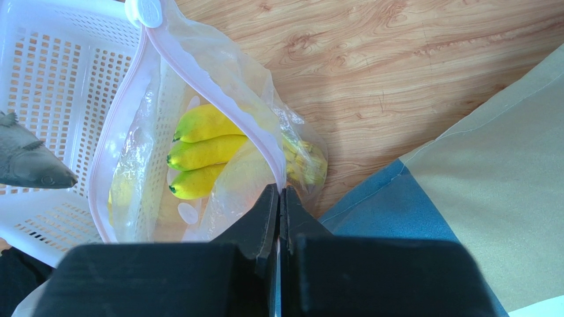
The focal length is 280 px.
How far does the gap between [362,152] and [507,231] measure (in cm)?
18.6

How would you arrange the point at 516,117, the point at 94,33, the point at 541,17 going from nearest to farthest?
the point at 516,117
the point at 541,17
the point at 94,33

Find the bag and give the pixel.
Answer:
[218,73]

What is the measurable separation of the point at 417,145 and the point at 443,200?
136mm

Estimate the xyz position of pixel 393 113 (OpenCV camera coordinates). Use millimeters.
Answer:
(144, -54, 352)

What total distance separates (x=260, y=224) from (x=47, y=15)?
0.494m

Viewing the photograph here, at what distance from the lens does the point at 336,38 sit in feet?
1.190

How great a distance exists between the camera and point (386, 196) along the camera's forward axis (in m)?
0.272

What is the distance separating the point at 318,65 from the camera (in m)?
0.372

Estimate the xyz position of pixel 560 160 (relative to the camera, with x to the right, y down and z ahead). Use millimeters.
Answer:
(199, 2, 199)

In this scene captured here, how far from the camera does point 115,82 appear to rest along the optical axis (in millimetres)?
456

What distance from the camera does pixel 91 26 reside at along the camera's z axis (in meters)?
0.402

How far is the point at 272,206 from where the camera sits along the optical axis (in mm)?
110

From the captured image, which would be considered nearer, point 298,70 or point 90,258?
point 90,258

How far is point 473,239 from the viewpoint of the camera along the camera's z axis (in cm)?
20.5

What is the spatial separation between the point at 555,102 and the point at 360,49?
19.8 centimetres

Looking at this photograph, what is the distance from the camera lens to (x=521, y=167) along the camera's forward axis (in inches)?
8.20

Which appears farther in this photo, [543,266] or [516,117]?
[516,117]
